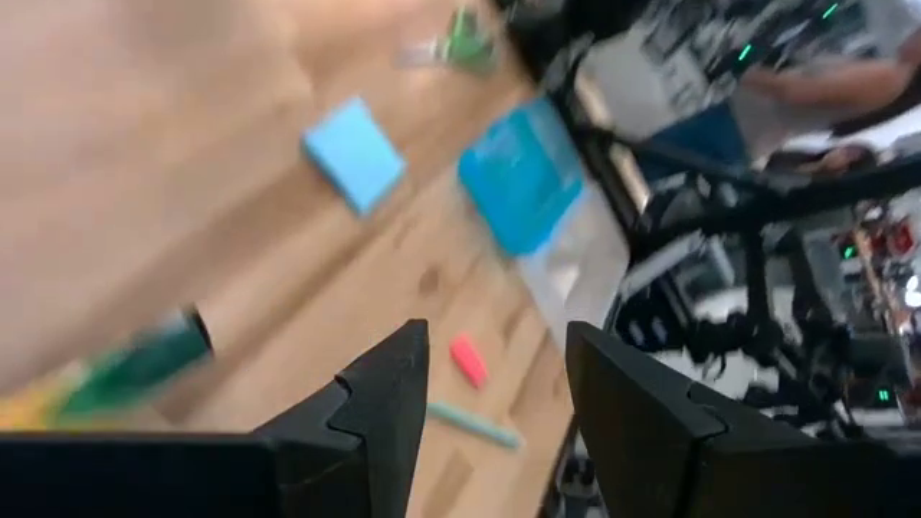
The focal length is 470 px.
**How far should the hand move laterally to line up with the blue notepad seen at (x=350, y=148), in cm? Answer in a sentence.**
The off-center distance of the blue notepad seen at (x=350, y=148) from the gripper centerline is 10.9 cm to the left.

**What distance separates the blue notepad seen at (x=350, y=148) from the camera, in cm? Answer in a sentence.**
In camera coordinates, the blue notepad seen at (x=350, y=148) has a depth of 40.0 cm.

